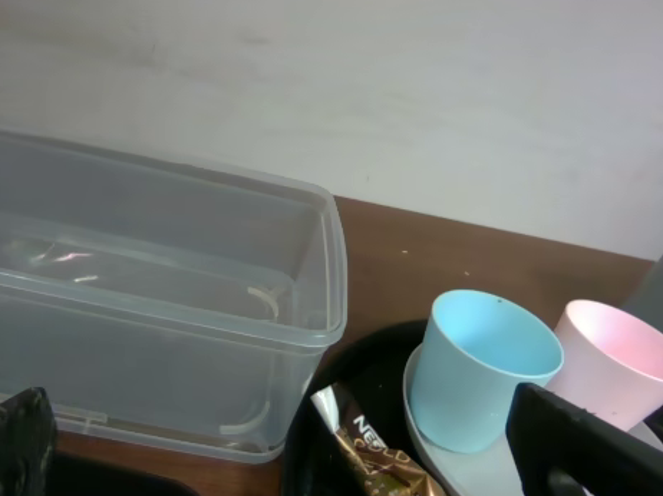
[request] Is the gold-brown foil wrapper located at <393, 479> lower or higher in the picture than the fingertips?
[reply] Lower
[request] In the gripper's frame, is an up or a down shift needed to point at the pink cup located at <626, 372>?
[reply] Down
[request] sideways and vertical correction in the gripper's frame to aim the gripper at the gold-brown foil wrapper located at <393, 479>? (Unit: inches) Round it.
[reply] Right 2 inches / down 6 inches
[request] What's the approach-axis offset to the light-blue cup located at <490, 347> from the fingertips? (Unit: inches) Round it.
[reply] About 7 inches
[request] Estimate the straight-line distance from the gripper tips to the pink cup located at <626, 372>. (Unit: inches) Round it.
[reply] About 11 inches
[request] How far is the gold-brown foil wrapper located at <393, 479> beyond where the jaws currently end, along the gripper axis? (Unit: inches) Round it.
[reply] About 4 inches
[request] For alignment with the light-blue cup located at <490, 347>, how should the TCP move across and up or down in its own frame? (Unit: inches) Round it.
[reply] Right 5 inches / down 5 inches
